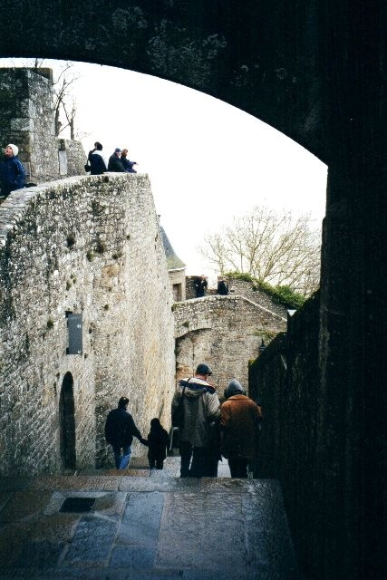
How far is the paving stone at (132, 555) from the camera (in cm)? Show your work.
Endpoints: (111, 556), (155, 558)
Physical size ≈ 30.2 cm
Size in pixels = √((155 − 111)² + (558 − 556)²) = 44 px
Focal length ≈ 660 px
Depth = focal length × physical size / size in pixels = 660 × 30.2 / 44 = 453.0 cm
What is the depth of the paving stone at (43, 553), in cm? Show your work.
Endpoints: (19, 554), (60, 556)
Physical size ≈ 28.3 cm
Size in pixels = √((60 − 19)² + (556 − 554)²) = 41 px
Depth = focal length × physical size / size in pixels = 660 × 28.3 / 41 = 455.6 cm
